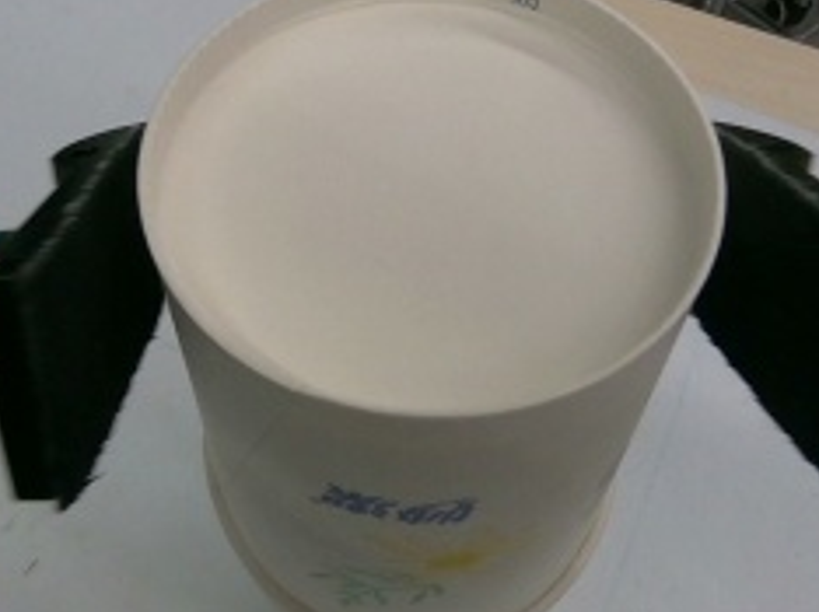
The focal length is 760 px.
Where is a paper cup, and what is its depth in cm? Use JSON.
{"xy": [428, 169], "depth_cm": 9.3}
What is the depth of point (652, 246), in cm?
8.6
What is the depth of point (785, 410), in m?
0.09
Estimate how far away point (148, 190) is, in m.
0.09
